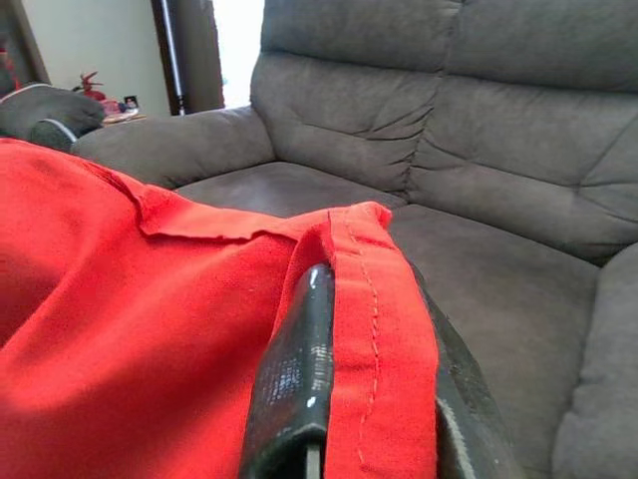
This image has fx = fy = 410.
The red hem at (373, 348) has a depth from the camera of 6.1 cm.
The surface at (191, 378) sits 10.0 cm from the camera.
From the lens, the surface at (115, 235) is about 12.7 cm away.
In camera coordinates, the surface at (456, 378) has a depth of 6.1 cm.
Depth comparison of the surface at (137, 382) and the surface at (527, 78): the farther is the surface at (527, 78).
